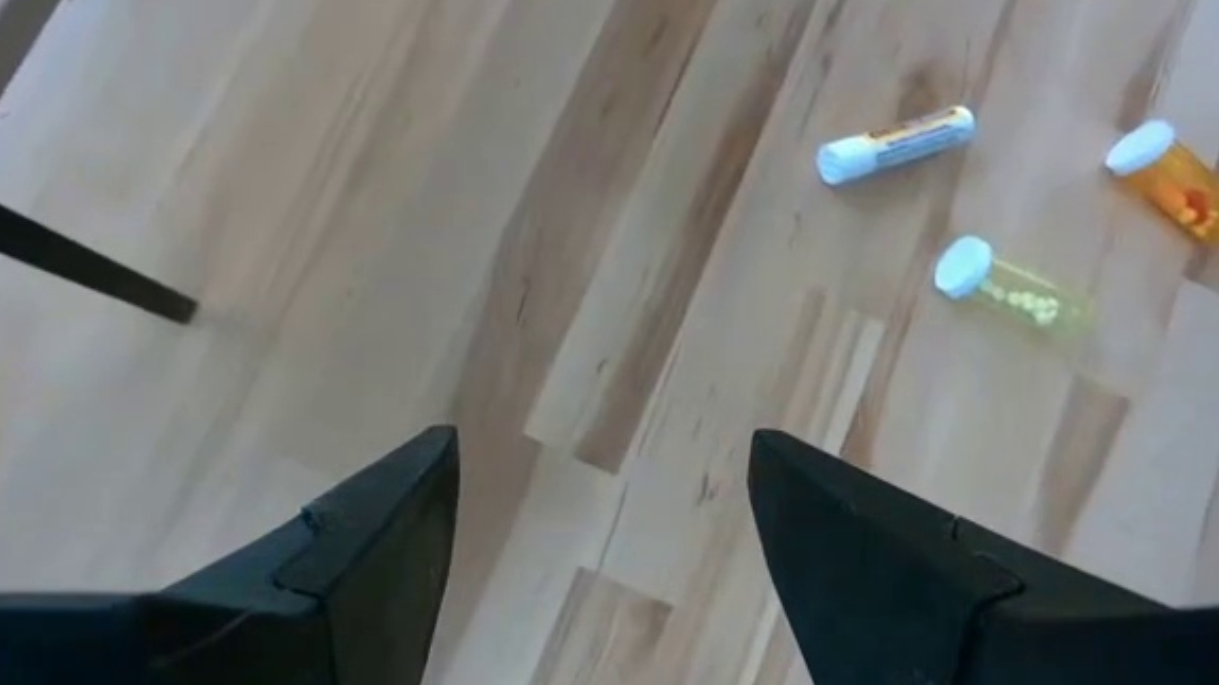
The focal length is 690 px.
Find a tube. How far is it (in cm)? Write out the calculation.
Pixel: (897, 145)
Opposite edges: (816, 170), (973, 117)
Size in pixels = sqrt((973 - 816)^2 + (170 - 117)^2) = 166 px
Actual size: about 7.6 cm
Distance from the camera = focal length * actual size / size in pixels = 690 * 7.6 / 166 = 31.6 cm
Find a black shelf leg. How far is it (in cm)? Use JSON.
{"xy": [30, 242], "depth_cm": 17.7}
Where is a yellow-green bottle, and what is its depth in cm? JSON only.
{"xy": [1010, 280], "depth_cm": 32.1}
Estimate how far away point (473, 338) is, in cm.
29.3
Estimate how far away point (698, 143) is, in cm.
31.4
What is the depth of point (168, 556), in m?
0.27
